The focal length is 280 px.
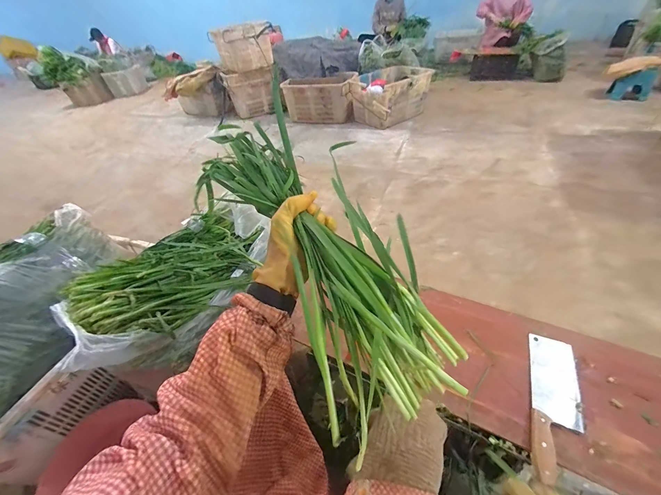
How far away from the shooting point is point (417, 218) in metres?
1.536

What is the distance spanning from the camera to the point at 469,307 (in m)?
0.689

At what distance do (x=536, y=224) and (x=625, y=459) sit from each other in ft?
3.835

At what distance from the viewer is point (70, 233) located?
896 millimetres

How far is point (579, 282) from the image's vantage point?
3.547ft

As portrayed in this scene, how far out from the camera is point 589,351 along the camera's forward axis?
58.5 cm

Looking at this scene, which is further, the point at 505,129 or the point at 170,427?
the point at 505,129

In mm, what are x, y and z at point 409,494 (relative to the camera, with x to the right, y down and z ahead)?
(109, 340, 382)

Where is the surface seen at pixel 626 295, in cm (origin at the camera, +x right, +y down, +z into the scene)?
(110.9, 17.9, 104.0)

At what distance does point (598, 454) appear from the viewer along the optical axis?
475mm

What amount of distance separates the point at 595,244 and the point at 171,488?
167.9 cm

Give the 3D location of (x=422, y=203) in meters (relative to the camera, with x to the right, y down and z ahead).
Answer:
(0.540, -0.257, 1.626)

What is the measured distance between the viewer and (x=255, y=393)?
1.009 feet

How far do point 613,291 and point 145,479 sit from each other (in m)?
1.468

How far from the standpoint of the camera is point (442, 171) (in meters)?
1.871

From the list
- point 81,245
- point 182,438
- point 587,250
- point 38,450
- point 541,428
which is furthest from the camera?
point 587,250

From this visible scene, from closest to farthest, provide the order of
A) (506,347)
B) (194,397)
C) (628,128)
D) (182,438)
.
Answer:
(182,438) < (194,397) < (506,347) < (628,128)

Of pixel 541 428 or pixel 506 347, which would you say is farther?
pixel 506 347

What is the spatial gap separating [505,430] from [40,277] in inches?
48.46

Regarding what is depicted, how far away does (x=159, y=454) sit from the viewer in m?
0.251

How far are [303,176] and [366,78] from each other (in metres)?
1.354

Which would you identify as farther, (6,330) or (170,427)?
(6,330)

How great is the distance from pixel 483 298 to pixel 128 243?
54.20 inches
